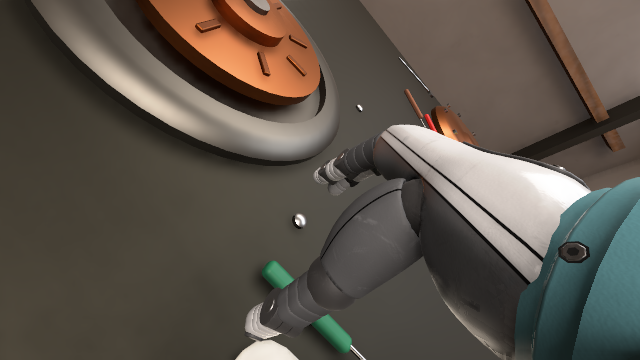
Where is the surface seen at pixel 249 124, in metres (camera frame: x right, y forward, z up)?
(-0.083, 0.298, 0.065)

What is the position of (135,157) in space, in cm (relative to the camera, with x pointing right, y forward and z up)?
(-16.5, 22.7, 2.0)

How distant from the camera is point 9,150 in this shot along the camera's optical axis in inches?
6.89

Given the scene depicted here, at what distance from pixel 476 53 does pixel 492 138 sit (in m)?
0.685

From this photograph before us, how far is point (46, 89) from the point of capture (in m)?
0.205

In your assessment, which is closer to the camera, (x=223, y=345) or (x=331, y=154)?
(x=223, y=345)

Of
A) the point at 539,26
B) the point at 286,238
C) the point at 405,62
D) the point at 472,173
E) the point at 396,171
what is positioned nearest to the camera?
the point at 472,173

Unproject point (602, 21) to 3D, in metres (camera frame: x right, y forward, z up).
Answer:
(1.603, 1.436, 0.899)

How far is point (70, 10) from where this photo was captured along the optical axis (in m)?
0.219

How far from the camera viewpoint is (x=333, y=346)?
0.886 ft

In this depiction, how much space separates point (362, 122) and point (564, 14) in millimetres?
1779

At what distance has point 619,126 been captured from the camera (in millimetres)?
1580

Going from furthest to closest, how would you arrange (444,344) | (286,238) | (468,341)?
1. (468,341)
2. (444,344)
3. (286,238)

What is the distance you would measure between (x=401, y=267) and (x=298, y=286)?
0.147 ft

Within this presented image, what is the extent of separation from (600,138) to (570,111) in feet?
1.057

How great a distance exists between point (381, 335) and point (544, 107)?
2.200 metres

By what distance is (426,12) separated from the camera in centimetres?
163.0

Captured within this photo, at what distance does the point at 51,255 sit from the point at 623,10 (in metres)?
2.416

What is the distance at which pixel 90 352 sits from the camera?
0.520ft

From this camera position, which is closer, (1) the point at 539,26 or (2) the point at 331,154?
(2) the point at 331,154

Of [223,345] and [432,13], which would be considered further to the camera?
[432,13]

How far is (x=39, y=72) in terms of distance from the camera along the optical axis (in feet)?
0.681

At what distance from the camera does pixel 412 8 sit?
163.7 centimetres
